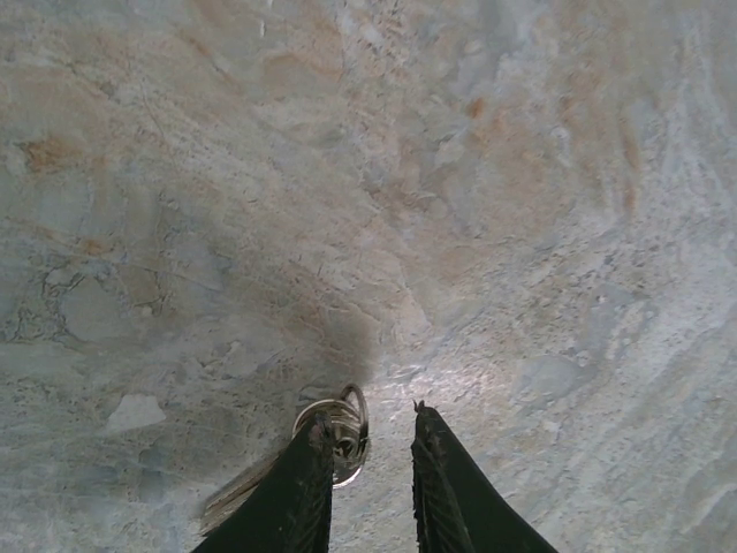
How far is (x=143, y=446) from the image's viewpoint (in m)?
0.100

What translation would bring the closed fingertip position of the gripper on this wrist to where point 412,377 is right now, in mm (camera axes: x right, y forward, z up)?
(10, 22, 7)

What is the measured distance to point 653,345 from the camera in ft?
0.460

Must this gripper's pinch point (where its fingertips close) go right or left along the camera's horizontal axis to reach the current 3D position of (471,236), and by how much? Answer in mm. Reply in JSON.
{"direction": "right", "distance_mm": 25}

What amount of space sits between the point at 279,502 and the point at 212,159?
68 mm

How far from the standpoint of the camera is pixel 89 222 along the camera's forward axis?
90mm

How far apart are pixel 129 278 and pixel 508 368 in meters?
0.098

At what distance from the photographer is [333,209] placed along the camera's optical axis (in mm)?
104

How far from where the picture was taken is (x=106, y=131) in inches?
3.46

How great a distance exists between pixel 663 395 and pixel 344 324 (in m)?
0.111

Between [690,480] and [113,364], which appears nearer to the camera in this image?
[113,364]

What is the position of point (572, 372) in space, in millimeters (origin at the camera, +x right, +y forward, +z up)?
(61, 132, -28)

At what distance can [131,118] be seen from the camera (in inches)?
3.50

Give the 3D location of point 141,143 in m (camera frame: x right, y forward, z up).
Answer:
(-0.045, 0.090, 0.027)

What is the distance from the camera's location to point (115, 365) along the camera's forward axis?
0.314 feet

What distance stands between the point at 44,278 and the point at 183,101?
0.045 meters

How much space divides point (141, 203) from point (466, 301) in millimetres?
80

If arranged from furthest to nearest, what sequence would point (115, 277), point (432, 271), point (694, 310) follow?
point (694, 310), point (432, 271), point (115, 277)

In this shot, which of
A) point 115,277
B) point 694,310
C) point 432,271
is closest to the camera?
point 115,277

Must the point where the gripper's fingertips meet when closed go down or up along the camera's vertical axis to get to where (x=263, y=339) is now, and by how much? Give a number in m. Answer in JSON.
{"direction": "up", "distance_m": 0.019}

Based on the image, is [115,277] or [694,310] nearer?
[115,277]

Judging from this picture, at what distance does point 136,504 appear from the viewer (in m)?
0.102

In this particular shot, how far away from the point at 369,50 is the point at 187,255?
60 mm

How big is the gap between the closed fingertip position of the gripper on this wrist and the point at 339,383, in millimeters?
19

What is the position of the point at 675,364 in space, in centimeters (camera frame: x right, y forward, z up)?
(10.0, 14.4, -2.8)

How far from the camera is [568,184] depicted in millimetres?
121

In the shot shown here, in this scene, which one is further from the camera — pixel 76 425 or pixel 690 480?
pixel 690 480
